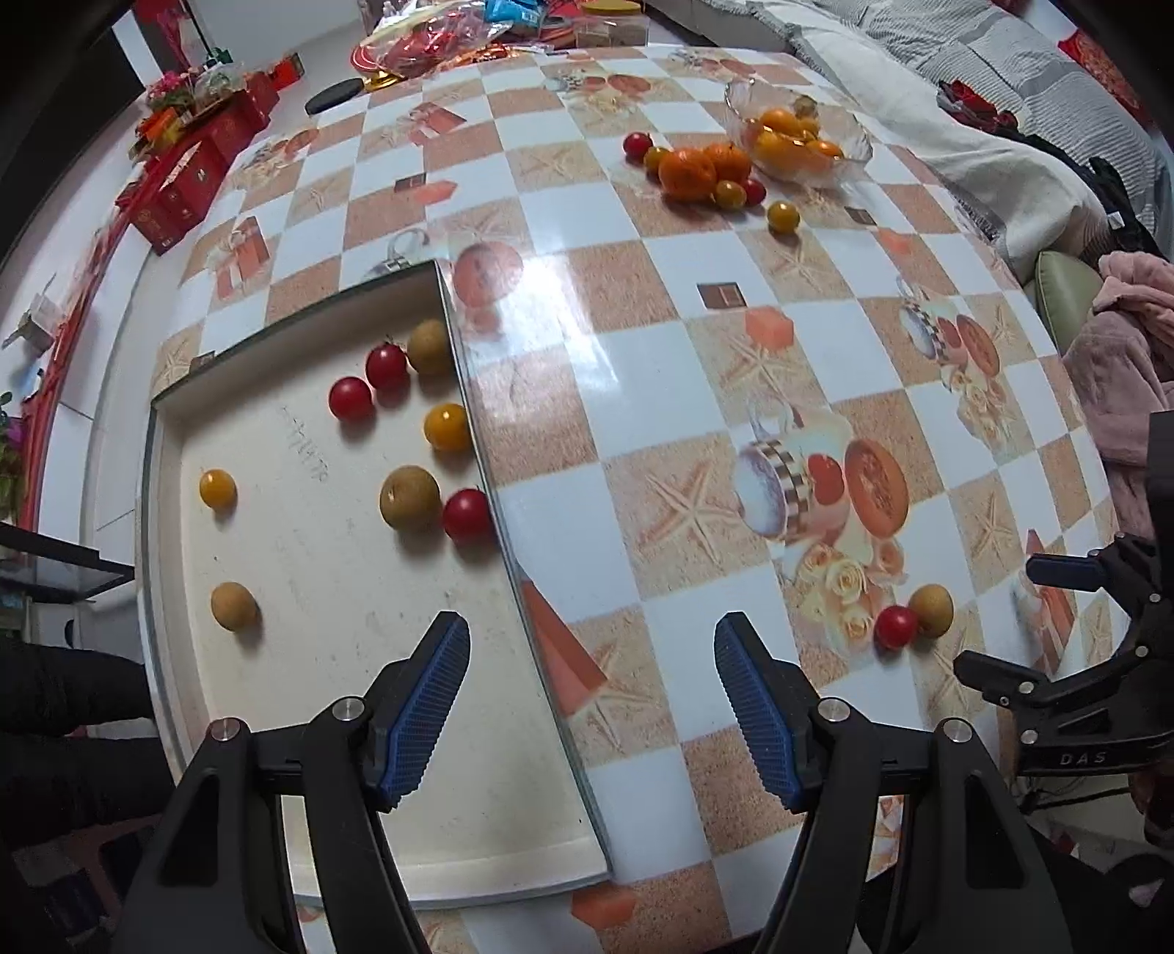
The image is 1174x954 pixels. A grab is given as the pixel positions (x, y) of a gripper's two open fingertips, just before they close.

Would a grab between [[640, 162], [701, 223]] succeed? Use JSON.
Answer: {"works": false, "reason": "blocked"}

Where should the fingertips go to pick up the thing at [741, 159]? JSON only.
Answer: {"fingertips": [[655, 194], [754, 174]]}

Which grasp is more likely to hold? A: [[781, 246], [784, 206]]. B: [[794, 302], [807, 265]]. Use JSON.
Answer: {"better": "A", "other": "misses"}

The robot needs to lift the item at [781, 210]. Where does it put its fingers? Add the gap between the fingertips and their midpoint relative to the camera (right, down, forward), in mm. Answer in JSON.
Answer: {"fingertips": [[741, 220], [814, 225]], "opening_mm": 57, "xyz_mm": [124, -183, 238]}

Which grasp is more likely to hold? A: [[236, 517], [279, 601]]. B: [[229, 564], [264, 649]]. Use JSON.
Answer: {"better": "B", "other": "misses"}

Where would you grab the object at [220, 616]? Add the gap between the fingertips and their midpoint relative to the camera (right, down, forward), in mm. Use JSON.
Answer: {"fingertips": [[244, 563], [244, 653]], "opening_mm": 46, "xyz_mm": [-174, 54, 173]}

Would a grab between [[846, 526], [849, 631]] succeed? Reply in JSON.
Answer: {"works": false, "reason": "misses"}

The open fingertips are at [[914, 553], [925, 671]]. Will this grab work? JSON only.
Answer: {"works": true}

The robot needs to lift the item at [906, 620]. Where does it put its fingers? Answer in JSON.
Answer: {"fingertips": [[903, 567], [909, 663]]}

